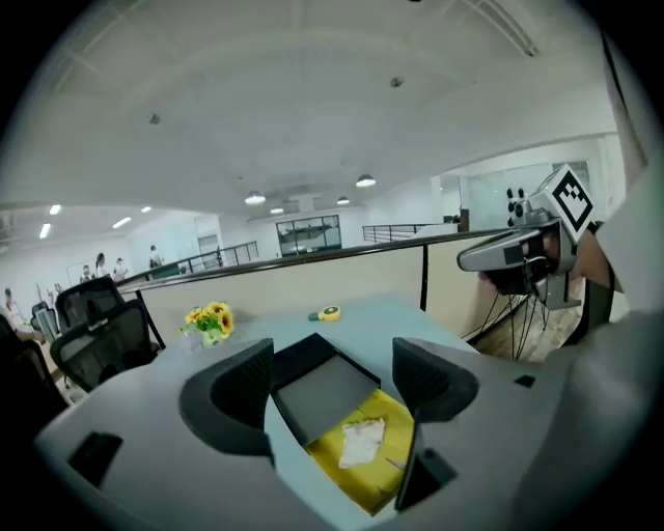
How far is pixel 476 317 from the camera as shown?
1.130 m

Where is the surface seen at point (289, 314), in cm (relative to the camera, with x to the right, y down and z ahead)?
(-22.8, 25.9, 75.7)

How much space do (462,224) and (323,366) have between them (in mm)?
3752

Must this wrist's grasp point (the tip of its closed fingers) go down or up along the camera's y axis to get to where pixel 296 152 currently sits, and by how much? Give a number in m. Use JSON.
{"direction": "up", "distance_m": 3.058}

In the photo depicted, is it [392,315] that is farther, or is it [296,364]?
[392,315]

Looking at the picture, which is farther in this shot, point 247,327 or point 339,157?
point 339,157

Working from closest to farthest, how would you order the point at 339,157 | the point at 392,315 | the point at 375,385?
the point at 375,385 → the point at 392,315 → the point at 339,157

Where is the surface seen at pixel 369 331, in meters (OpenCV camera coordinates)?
(0.133, 0.259, 0.565)

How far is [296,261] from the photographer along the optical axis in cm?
74.9

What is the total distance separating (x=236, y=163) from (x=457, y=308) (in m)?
5.305

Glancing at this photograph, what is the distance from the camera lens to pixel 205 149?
2.474 meters

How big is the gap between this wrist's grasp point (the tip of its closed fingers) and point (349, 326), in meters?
0.548

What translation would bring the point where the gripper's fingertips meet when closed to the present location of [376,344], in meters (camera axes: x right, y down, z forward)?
(0.132, 0.223, 0.379)

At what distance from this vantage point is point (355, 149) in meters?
3.821

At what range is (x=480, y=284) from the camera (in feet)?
3.415

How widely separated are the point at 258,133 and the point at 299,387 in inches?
164.49

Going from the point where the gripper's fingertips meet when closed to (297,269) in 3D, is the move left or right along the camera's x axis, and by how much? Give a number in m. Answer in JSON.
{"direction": "left", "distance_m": 0.193}

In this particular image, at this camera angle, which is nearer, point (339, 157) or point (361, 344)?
point (361, 344)

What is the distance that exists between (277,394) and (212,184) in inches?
200.48

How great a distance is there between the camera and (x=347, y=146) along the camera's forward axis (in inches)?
144.05

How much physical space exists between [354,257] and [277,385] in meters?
0.631

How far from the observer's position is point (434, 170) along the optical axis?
10.837ft

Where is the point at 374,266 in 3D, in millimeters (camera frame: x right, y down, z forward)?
(209, 12, 824)

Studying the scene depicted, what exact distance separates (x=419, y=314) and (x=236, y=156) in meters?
4.804

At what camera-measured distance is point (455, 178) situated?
3842 mm

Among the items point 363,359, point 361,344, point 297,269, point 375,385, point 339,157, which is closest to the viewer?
point 375,385

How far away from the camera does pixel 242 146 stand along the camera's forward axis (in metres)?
2.867
